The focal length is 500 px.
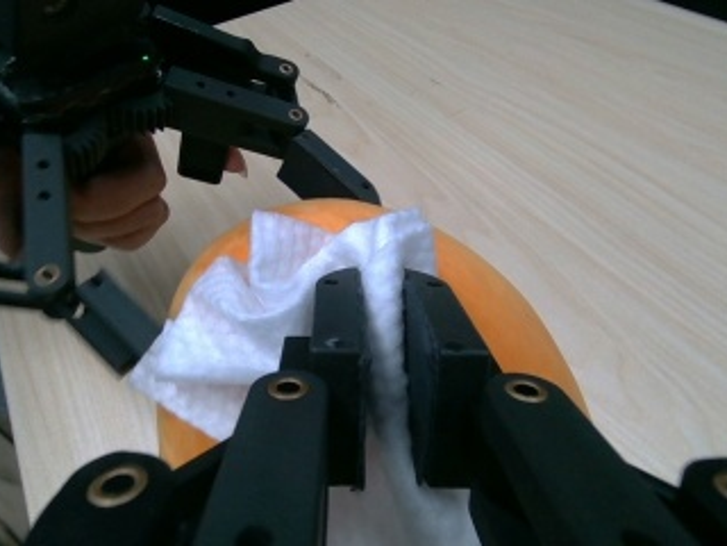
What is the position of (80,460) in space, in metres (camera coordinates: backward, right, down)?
(-0.202, -0.121, 0.080)

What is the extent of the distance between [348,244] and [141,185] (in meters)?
0.115

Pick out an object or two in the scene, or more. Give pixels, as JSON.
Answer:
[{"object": "white tissue", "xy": [269, 301]}]

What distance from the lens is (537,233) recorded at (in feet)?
0.933

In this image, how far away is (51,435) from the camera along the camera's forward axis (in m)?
0.209

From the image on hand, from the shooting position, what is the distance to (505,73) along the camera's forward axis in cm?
40.2

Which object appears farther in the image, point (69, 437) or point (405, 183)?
point (405, 183)

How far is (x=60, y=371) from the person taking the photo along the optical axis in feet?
0.754

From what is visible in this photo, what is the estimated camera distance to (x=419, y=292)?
9.0 centimetres

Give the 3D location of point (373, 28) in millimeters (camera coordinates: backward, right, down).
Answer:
(-465, 9, -230)

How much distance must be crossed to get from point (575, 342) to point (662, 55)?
1.000 ft

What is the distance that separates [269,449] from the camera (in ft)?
0.183

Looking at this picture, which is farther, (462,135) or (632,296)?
(462,135)

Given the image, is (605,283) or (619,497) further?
(605,283)

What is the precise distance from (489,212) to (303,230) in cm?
20.5

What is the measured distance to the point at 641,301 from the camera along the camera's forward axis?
0.253 m

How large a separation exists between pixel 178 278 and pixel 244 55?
0.452 ft

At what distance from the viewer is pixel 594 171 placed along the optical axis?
31.9 centimetres
